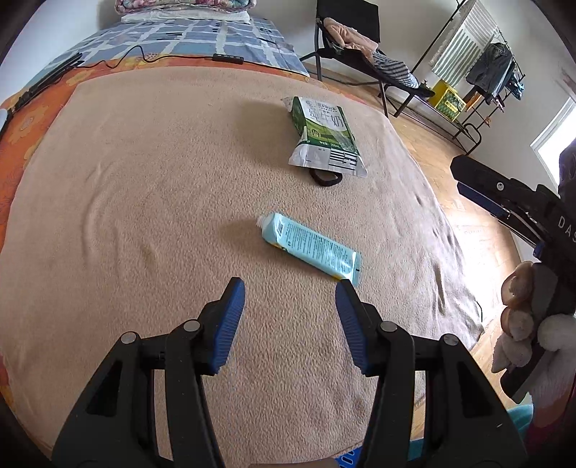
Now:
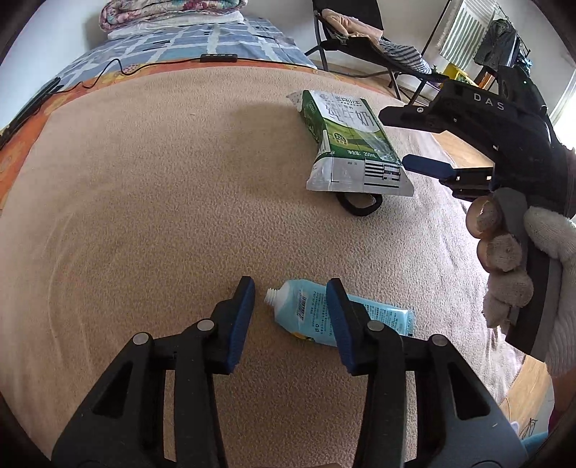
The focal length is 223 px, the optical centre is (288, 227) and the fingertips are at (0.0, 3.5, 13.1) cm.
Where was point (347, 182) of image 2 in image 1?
[317, 162]
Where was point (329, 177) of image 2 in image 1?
[304, 157]
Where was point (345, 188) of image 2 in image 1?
[315, 166]
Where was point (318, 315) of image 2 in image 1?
[291, 236]
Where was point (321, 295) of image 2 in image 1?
[293, 225]
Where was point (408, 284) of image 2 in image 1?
[357, 236]
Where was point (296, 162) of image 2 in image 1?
[283, 146]
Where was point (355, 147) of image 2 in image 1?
[325, 139]
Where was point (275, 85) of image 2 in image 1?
[273, 88]
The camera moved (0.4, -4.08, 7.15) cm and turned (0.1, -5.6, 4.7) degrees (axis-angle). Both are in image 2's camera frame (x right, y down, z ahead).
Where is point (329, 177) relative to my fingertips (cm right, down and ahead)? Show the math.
In image 1: (304, 157)
Lens distortion: too large to triangulate
Depth by eye ≈ 15.7 cm
Right of the camera = (x − centre x) × depth / focal length = (329 − 288) × 15.7 / 223 = 2.9 cm
Down from the camera = (y − centre y) × depth / focal length = (177 − 227) × 15.7 / 223 = -3.5 cm
From the fingertips = (right, down, depth) − fingertips = (2.9, -3.5, 15.7) − (0.0, 3.5, 13.1) = (2.9, -7.0, 2.6) cm
If I closed now, would that point be between the fingertips? no
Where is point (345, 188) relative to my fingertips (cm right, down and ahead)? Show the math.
In image 1: (315, 166)
Lens distortion: too large to triangulate
Depth by eye ≈ 16.1 cm
Right of the camera = (x − centre x) × depth / focal length = (345 − 288) × 16.1 / 223 = 4.1 cm
Down from the camera = (y − centre y) × depth / focal length = (188 − 227) × 16.1 / 223 = -2.8 cm
From the fingertips = (right, down, depth) − fingertips = (4.1, -2.8, 16.1) − (0.0, 3.5, 13.1) = (4.1, -6.3, 3.0) cm
If I closed now, would that point be between the fingertips? no
